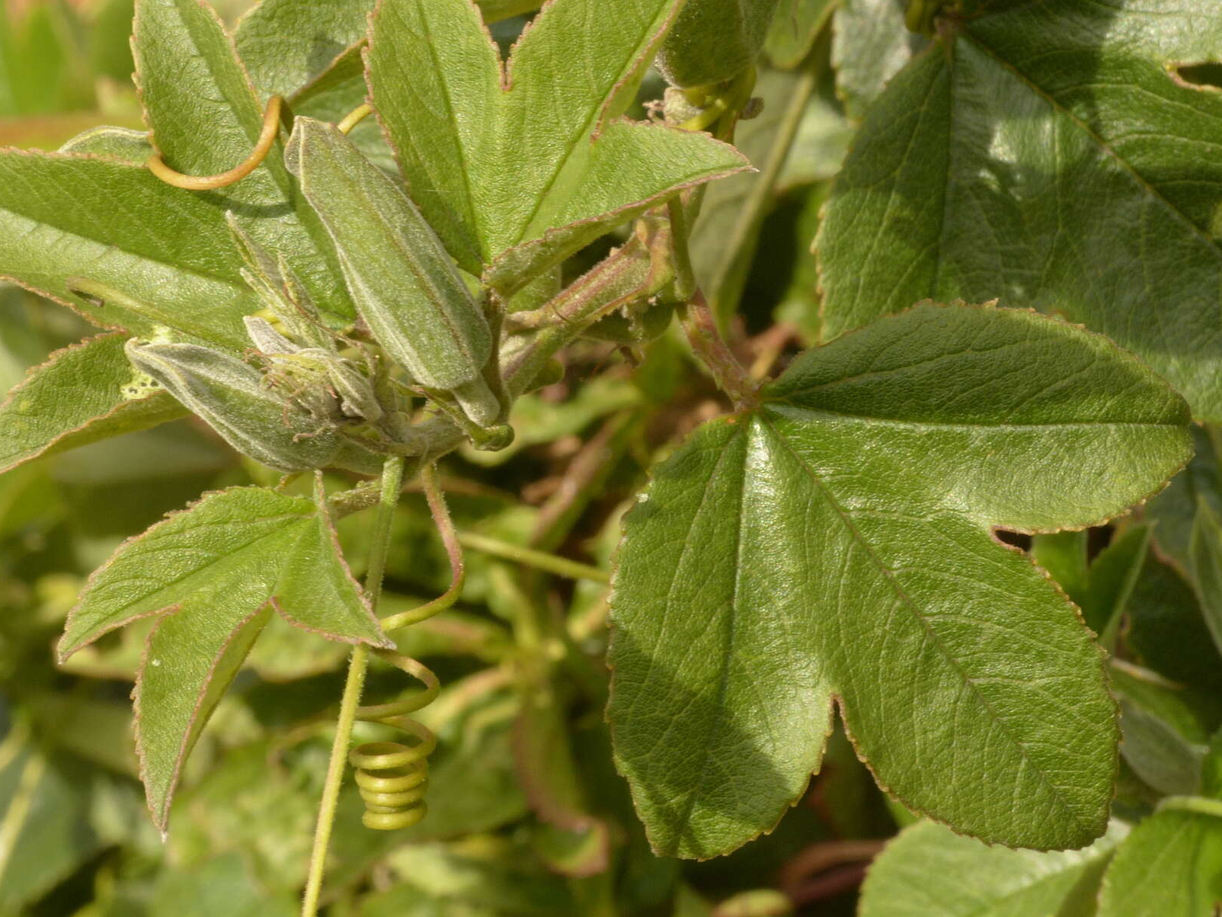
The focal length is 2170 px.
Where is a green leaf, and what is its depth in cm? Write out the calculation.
Pixel: (884, 581)
Edge pixels: (641, 816), (1127, 357)
Span in pixels = √((1127 - 641)² + (816 - 357)²) = 668 px
Physical span ≈ 9.0 cm
Distance = focal length × physical span / span in pixels = 2170 × 9.0 / 668 = 29.2 cm
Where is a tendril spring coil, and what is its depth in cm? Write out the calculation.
Pixel: (407, 761)
Edge pixels: (382, 830), (432, 468)
Span in pixels = √((432 - 382)² + (830 - 468)²) = 365 px
Physical span ≈ 4.9 cm
Distance = focal length × physical span / span in pixels = 2170 × 4.9 / 365 = 29.1 cm
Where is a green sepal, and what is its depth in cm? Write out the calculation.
Pixel: (251, 408)
Edge pixels: (129, 343), (379, 471)
Span in pixels = √((379 - 129)² + (471 - 343)²) = 281 px
Physical span ≈ 3.5 cm
Distance = focal length × physical span / span in pixels = 2170 × 3.5 / 281 = 27.0 cm
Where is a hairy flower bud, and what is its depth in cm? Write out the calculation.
Pixel: (398, 268)
Edge pixels: (301, 118), (494, 421)
Span in pixels = √((494 - 301)² + (421 - 118)²) = 359 px
Physical span ≈ 4.4 cm
Distance = focal length × physical span / span in pixels = 2170 × 4.4 / 359 = 26.6 cm
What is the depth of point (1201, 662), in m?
0.373
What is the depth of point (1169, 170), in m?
0.310
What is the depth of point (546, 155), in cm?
27.8
